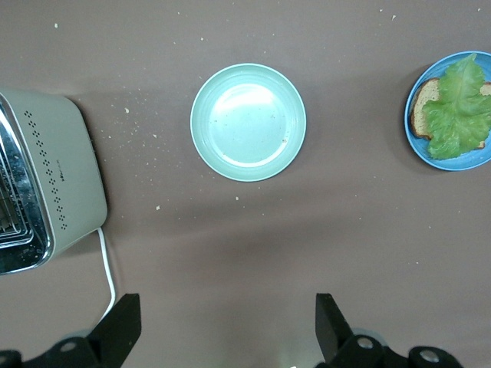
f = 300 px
(1) Once the photo is flipped left to right, which side of the frame holds the toaster, right or left? Return JSON.
Solution: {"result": "right"}
(2) If the camera had to dodge the toaster, which way should it dodge, left or right? Return JSON.
Solution: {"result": "right"}
